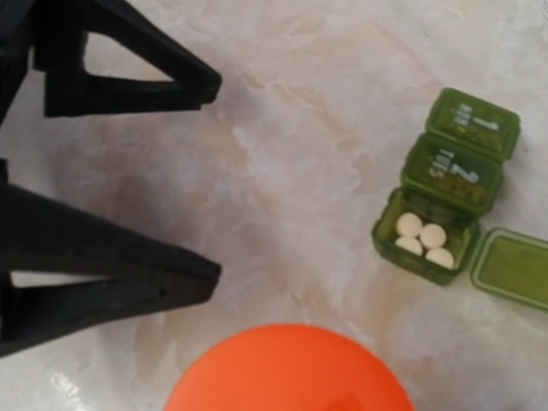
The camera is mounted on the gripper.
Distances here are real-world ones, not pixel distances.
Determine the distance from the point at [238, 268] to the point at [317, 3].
Looks like 6.8 in.
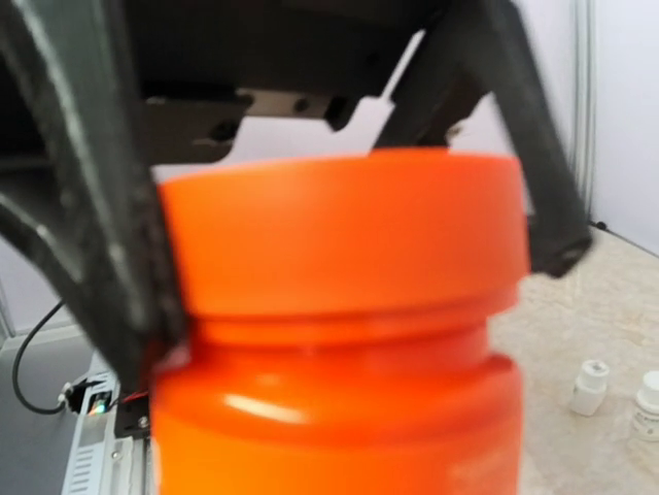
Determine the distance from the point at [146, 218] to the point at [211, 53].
Looks like 3.0 in.
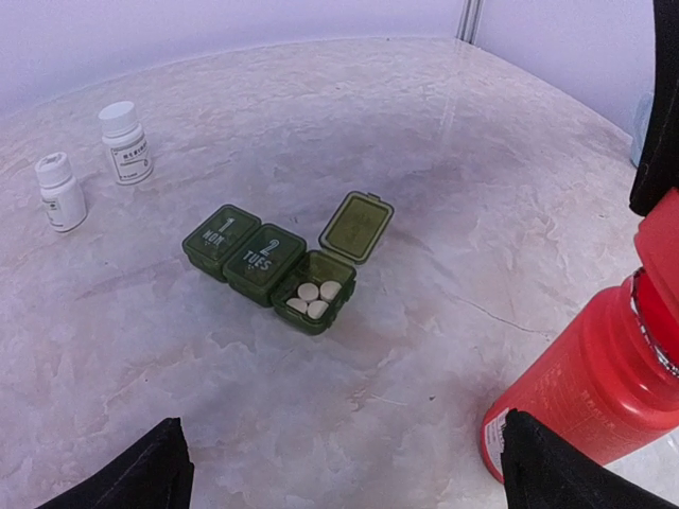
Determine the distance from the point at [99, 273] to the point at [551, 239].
Looks like 12.2 in.
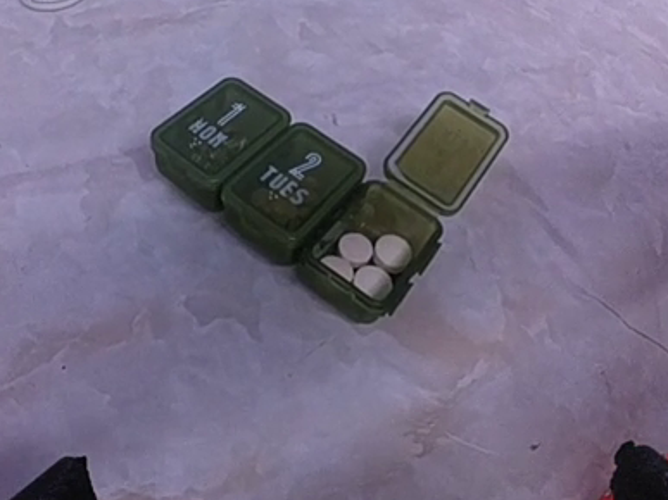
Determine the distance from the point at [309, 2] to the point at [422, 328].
Looks like 6.8 in.
